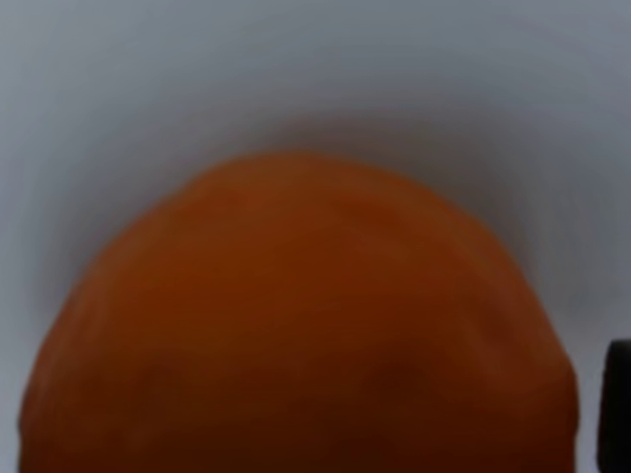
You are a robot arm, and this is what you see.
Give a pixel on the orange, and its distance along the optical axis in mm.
column 293, row 327, 95 millimetres

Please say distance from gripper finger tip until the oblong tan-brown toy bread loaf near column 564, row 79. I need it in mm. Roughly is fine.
Oblong tan-brown toy bread loaf not visible.

